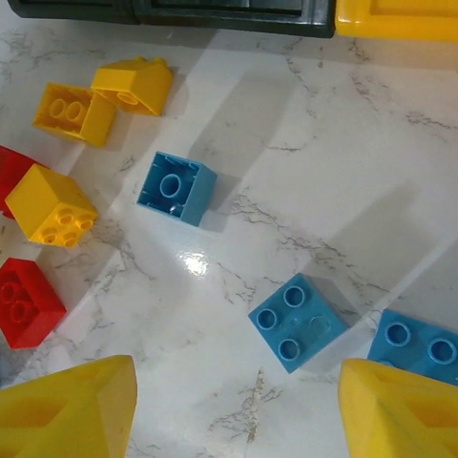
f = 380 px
Q1. Someone sharing the camera's viewpoint is told to glance toward the yellow brick at (50, 207). With 12 o'clock straight ahead, should they glance nearer 9 o'clock or 3 o'clock?
A1. 9 o'clock

Q2. A robot computes the horizontal offset from the single-stud blue brick at (179, 185) to the yellow brick at (50, 207) in image pixels, with x increasing rightward. Is that offset negative or positive?
A2. Negative

